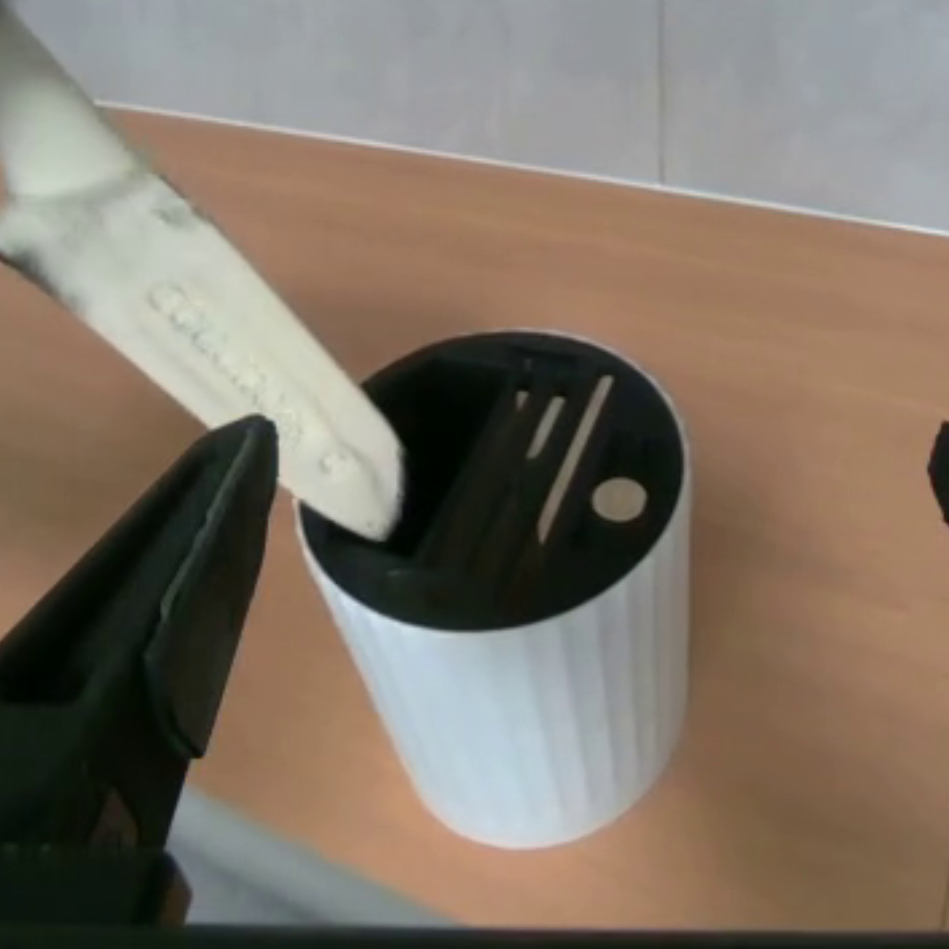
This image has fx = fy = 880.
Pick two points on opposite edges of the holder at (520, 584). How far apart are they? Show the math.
Physical size ≈ 13.7 cm
Edges: (356, 662), (690, 504)
Apparent size = sqrt((690 - 356)^2 + (662 - 504)^2) = 369 px
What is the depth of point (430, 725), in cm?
34.6
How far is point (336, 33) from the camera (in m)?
0.778
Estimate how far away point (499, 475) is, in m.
0.331
